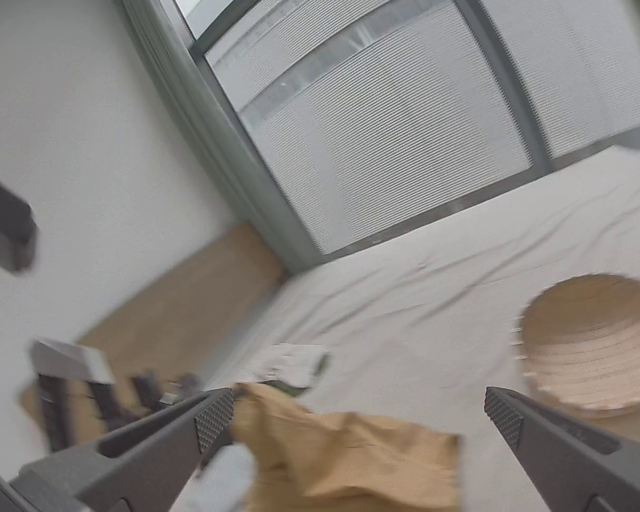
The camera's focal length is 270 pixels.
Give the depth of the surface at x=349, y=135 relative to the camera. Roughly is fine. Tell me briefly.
Estimated at 1399 mm.
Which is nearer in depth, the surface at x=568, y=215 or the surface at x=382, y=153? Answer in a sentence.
The surface at x=568, y=215 is nearer the lens.
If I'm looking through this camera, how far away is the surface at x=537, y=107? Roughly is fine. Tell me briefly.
Roughly 887 mm from the viewpoint.
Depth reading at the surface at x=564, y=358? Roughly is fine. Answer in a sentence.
The depth is 331 mm.
